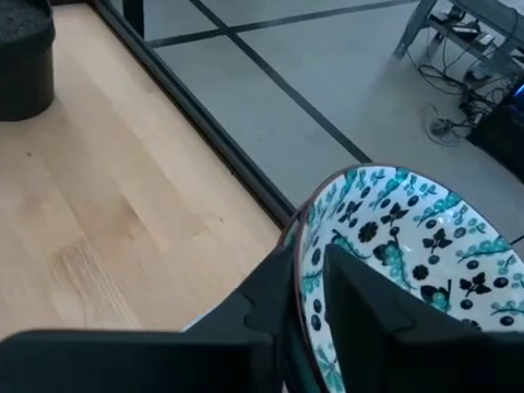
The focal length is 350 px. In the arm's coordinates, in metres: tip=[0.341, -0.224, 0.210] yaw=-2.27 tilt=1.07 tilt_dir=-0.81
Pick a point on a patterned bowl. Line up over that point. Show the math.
Patterned bowl: pixel (380, 211)
Spot straight below the gripper: below the image
Gap right in the image: about 0.046 m
Gap up in the image: about 0.044 m
Image right, in the arm's axes = (cos(yaw), sin(yaw)) = (cos(-2.27), sin(-2.27)) = (-0.644, -0.765)
Image up, in the arm's axes = (-sin(yaw), cos(yaw)) = (0.765, -0.644)
Move = gap right * image right + gap up * image up = 0.046 * (-0.644, -0.765) + 0.044 * (0.765, -0.644) = (0.004, -0.064) m
Target = tip + move = (0.341, -0.224) + (0.004, -0.064) = (0.345, -0.288) m
Length of the move = sqrt(0.004^2 + (-0.064)^2) = 0.064 m
Lined up already (within 0.02 m)? 0.064 >= 0.02, so no
